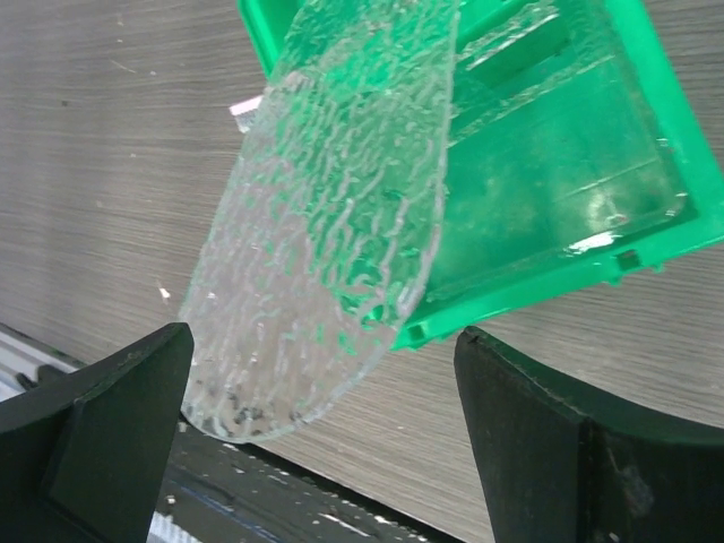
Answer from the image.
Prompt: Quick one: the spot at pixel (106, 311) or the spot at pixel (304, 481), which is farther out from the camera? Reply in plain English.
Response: Given the spot at pixel (304, 481) and the spot at pixel (106, 311), the farther one from the lens is the spot at pixel (106, 311).

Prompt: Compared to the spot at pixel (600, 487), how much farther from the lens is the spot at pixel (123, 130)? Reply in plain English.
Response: The front-to-back separation from the spot at pixel (600, 487) back to the spot at pixel (123, 130) is 14.0 inches.

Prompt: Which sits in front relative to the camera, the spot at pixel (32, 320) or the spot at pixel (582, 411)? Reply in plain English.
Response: Between the spot at pixel (32, 320) and the spot at pixel (582, 411), the lens is nearest to the spot at pixel (582, 411).

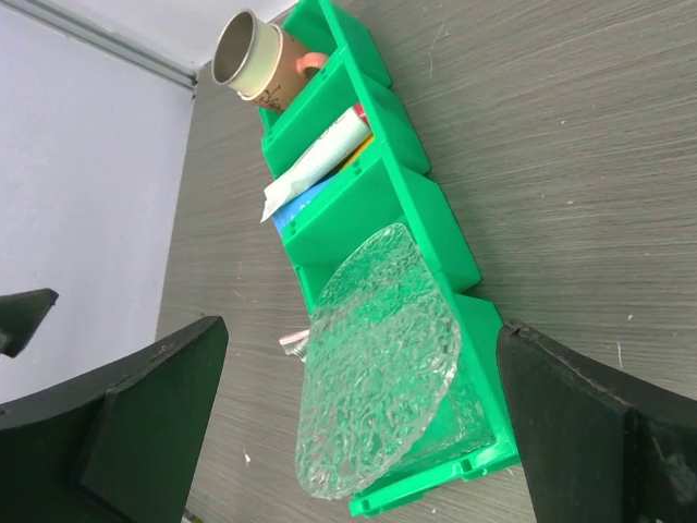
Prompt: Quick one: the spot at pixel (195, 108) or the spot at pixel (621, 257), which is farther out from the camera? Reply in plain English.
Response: Given the spot at pixel (621, 257) and the spot at pixel (195, 108), the farther one from the lens is the spot at pixel (195, 108).

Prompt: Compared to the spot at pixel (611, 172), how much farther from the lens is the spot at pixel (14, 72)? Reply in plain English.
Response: The front-to-back separation from the spot at pixel (611, 172) back to the spot at pixel (14, 72) is 16.7 inches.

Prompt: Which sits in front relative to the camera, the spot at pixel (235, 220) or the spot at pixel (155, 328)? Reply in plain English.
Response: Between the spot at pixel (235, 220) and the spot at pixel (155, 328), the lens is nearest to the spot at pixel (235, 220).

